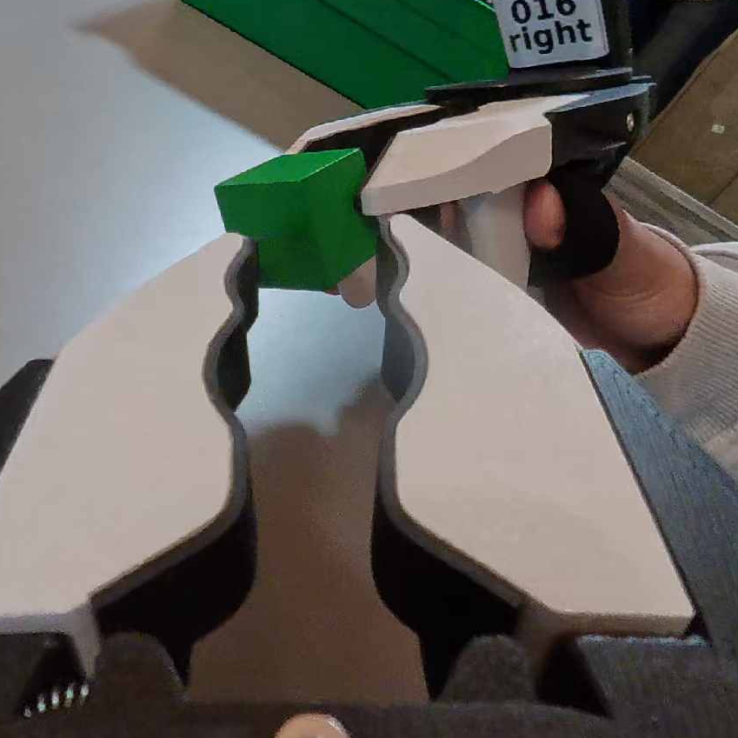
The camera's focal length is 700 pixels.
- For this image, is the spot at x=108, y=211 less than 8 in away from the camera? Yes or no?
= no
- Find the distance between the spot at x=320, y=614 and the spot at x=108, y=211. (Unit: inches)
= 6.7
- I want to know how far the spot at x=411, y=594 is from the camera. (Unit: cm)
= 7.7
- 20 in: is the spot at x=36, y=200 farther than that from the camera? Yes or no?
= no
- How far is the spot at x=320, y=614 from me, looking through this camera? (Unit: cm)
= 19.7
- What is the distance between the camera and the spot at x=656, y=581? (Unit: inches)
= 2.8
